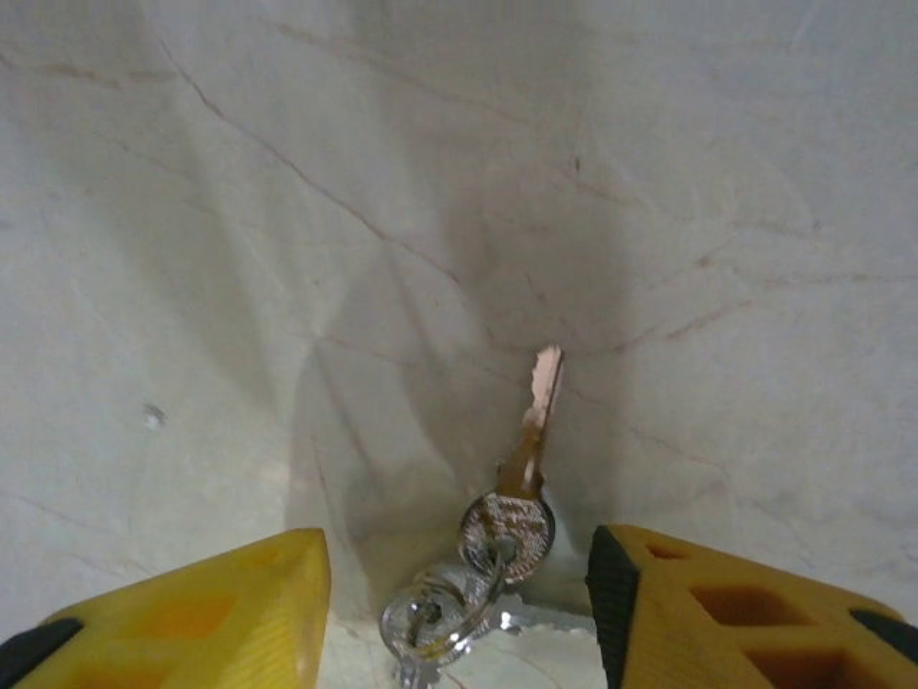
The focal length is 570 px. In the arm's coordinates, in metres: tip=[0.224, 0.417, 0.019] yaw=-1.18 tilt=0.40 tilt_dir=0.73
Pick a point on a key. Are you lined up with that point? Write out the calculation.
Key: pixel (514, 513)
Spot straight below the gripper: (463, 551)
Offset right in the picture ≈ 0.008 m
Offset up in the picture ≈ 0.007 m
Picture right, in the arm's axes = (cos(yaw), sin(yaw)) = (cos(-1.18), sin(-1.18)) = (0.381, -0.925)
Picture up, in the arm's axes = (-sin(yaw), cos(yaw)) = (0.925, 0.381)
Move = offset right × picture right + offset up × picture up = 0.008 × (0.381, -0.925) + 0.007 × (0.925, 0.381) = (0.010, -0.005) m
Target = tip + move = (0.224, 0.417) + (0.010, -0.005) = (0.234, 0.412) m
Length of the move = √(0.010² + (-0.005)²) = 0.011 m
Lined up (within 0.02 m)? 0.011 < 0.02, so yes
